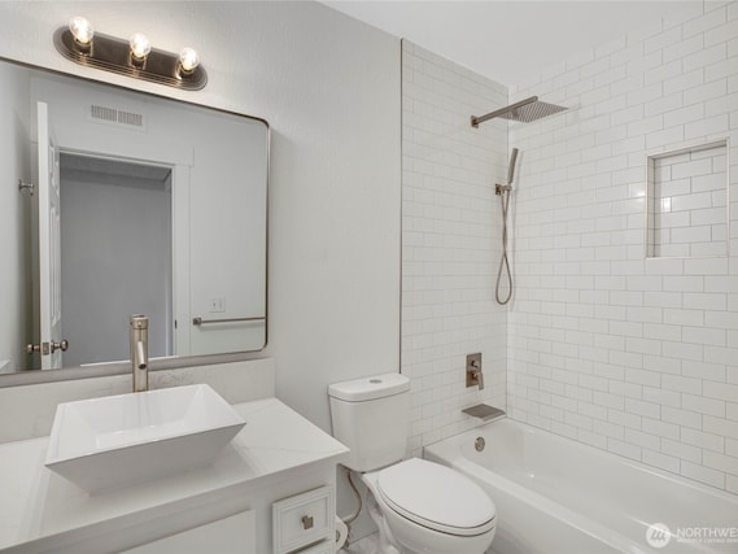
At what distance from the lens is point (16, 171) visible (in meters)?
1.23

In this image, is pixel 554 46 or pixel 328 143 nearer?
pixel 328 143

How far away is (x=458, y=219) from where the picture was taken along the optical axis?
8.16 feet

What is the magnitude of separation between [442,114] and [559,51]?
2.40 feet

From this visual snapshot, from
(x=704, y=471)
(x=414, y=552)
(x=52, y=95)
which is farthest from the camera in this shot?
(x=704, y=471)

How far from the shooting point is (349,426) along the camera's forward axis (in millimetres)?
1863

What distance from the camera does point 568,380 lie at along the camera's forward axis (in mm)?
2487

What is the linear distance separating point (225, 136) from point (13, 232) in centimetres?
77

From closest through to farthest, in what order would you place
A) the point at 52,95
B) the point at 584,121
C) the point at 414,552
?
the point at 52,95 < the point at 414,552 < the point at 584,121

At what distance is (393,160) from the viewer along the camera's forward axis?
7.13ft

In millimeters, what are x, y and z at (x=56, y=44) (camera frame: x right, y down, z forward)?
(-1011, -750, 1296)

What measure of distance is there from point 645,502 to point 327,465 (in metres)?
1.82

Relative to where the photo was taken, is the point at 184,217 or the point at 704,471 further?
the point at 704,471

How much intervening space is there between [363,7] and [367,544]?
258cm

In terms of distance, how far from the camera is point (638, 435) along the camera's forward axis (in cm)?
221

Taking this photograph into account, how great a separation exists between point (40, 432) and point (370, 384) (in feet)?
4.11

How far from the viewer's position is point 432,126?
235 cm

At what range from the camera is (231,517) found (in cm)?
102

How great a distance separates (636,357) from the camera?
2.21m

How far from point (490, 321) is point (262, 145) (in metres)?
1.78

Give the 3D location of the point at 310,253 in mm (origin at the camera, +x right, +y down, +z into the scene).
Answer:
(-265, -105, 1862)

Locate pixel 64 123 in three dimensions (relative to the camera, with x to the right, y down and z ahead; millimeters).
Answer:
(-990, -497, 1303)

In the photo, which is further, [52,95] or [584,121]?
[584,121]
